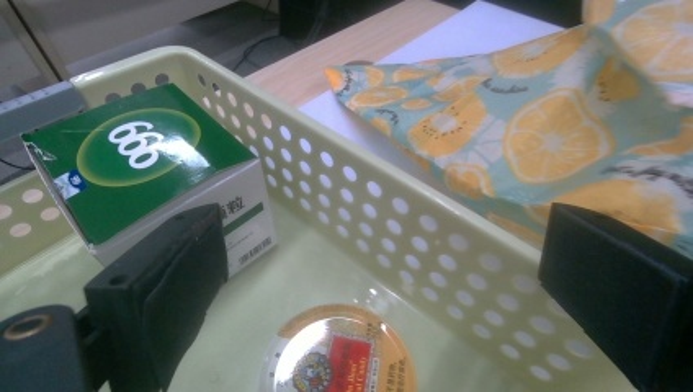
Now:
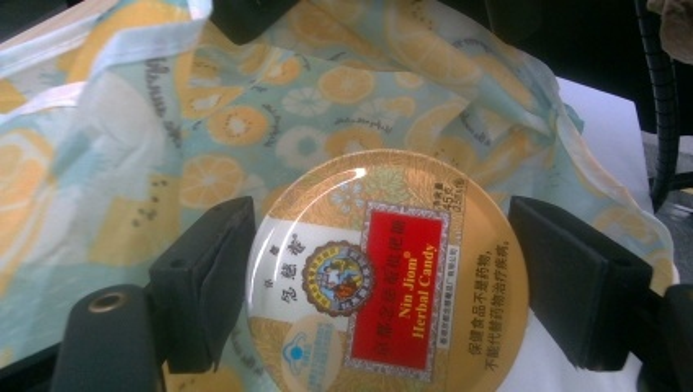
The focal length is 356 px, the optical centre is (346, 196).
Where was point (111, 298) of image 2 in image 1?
on the gripper
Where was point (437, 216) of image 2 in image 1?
moved
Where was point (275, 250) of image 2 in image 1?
moved
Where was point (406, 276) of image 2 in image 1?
moved
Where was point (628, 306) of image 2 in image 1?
on the gripper
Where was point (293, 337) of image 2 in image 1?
out of view
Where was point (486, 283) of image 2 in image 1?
moved
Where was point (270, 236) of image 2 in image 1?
moved
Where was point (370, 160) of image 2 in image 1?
moved
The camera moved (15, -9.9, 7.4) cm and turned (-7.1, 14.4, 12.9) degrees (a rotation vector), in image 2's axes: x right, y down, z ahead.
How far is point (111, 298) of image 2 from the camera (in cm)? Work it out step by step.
In image 1: it moves with the camera, so can't triangulate
Depth by eye ≈ 6.5 cm
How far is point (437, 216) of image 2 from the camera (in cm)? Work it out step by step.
In image 1: it moved, so can't triangulate
Depth by eye ≈ 7.6 cm
